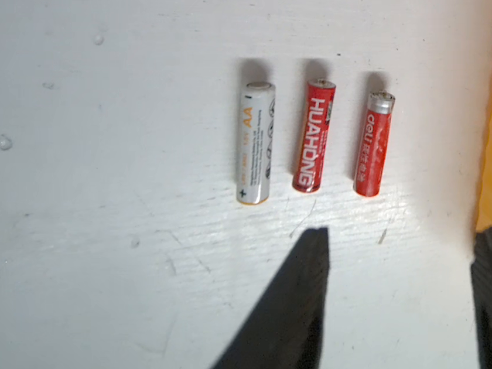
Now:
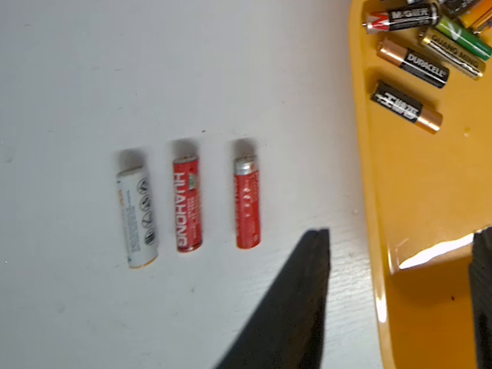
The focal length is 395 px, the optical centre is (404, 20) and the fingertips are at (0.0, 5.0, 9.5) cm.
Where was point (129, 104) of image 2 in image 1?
[264, 6]
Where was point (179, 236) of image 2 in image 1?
[303, 173]
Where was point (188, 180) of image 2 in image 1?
[326, 109]
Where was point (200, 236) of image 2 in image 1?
[320, 176]
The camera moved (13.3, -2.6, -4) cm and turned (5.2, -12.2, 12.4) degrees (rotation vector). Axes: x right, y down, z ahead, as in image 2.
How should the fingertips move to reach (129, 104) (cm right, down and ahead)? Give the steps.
In image 1: (264, 6)
Lens distortion: small
Corrected for the turn = (264, 6) rotated by (-5.2, 12.2, -12.4) degrees = (356, 62)
Parallax in x = 356 - 129 = 227 px
Pixels from centre = 356 - 404 = -48 px
Depth = (focal length · move right - pixels from centre · move ahead) / parallax = (395 · 13.3 - (-48) · (-4)) / 227 = (5253.5 - 192) / 227 = 5061.5 / 227 = 22.3 cm
Right of the camera ≈ -15.5 cm
Down from the camera ≈ 4.4 cm
From the fingertips = (right, down, depth) - fingertips = (-15.5, 4.4, 22.3) - (0.0, 5.0, 9.5) = (-15.5, -0.6, 12.8) cm
If I closed now, would that point be between the fingertips? no
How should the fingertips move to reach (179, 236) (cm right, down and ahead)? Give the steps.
In image 1: (303, 173)
Lens distortion: small
Corrected for the turn = (303, 173) rotated by (-5.2, 12.2, -12.4) degrees = (426, 221)
Parallax in x = 426 - 179 = 247 px
Pixels from centre = 426 - 404 = 22 px
Depth = (focal length · move right - pixels from centre · move ahead) / parallax = (395 · 13.3 - 22 · (-4)) / 247 = (5253.5 - (-88)) / 247 = 5341.5 / 247 = 21.6 cm
Right of the camera ≈ -12.3 cm
Down from the camera ≈ 11.1 cm
From the fingertips = (right, down, depth) - fingertips = (-12.3, 11.1, 21.6) - (0.0, 5.0, 9.5) = (-12.3, 6.1, 12.1) cm
If I closed now, would that point be between the fingertips? no
